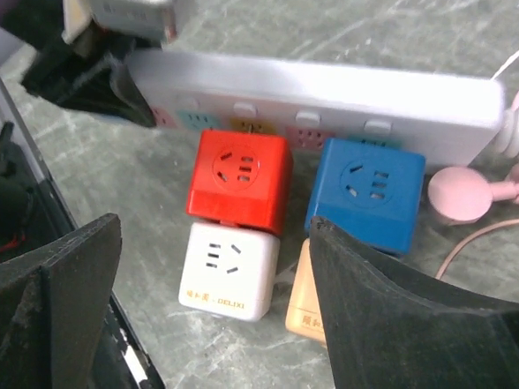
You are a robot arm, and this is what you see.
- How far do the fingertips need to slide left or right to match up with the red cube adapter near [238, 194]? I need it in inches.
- 0.5in to the right.
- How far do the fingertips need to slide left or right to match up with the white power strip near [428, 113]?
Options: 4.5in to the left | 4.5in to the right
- 4.5in to the right
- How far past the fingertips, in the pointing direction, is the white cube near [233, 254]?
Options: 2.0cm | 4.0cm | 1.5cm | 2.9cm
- 4.0cm
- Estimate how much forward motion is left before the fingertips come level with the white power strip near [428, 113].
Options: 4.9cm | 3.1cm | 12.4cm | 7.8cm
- 7.8cm
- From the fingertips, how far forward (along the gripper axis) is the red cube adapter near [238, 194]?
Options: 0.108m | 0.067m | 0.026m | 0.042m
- 0.067m
